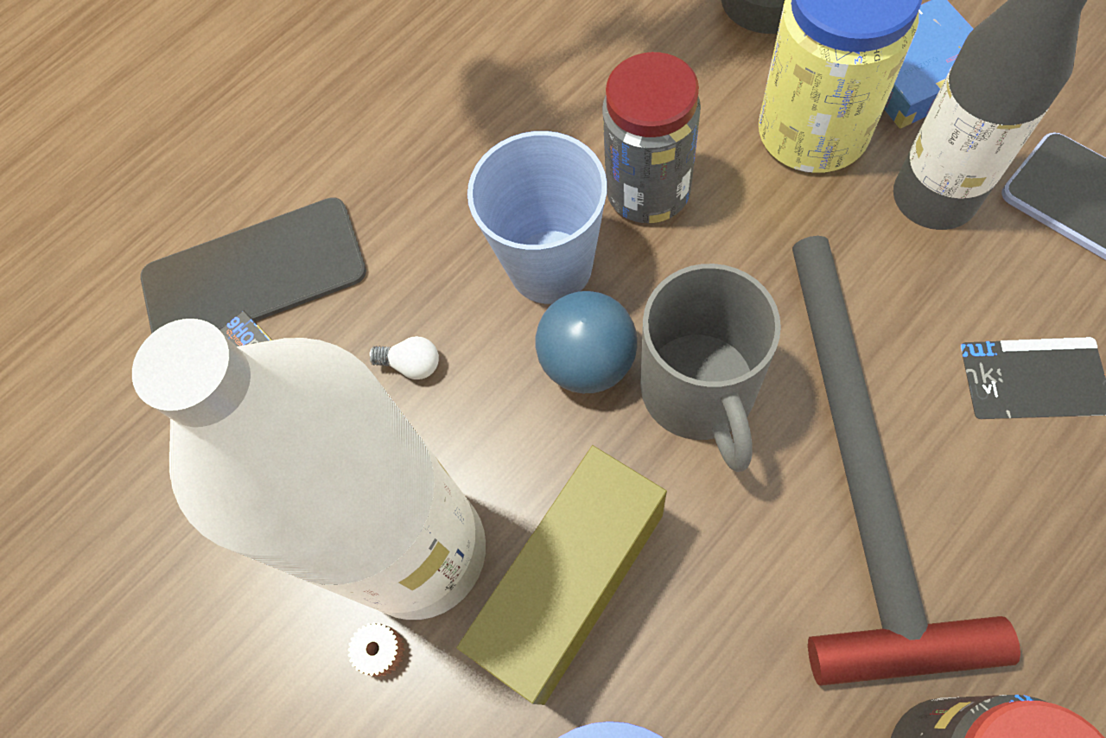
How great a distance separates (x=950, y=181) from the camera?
0.547 metres

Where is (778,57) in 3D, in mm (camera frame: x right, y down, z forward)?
(149, -205, 555)

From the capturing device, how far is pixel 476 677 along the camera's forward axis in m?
0.509

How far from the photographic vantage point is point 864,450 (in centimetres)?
51.6

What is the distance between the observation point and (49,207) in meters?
0.669

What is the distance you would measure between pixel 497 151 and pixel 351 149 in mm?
184

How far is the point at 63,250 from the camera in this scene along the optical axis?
653 millimetres

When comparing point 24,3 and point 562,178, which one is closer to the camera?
point 562,178

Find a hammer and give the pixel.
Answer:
[880, 520]

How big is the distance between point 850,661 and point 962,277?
0.277 m

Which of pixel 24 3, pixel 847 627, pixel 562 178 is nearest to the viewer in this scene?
pixel 847 627

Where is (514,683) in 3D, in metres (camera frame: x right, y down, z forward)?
(-0.020, 0.165, 0.441)

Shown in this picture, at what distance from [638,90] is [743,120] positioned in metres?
0.155

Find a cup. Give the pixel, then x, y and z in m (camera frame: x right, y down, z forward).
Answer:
(540, 209), at (-0.009, -0.113, 0.597)

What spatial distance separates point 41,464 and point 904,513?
0.578 meters

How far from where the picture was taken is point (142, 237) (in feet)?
2.137

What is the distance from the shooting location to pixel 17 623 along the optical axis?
545 mm

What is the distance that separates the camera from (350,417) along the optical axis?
1.009 ft

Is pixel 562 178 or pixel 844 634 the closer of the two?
pixel 844 634
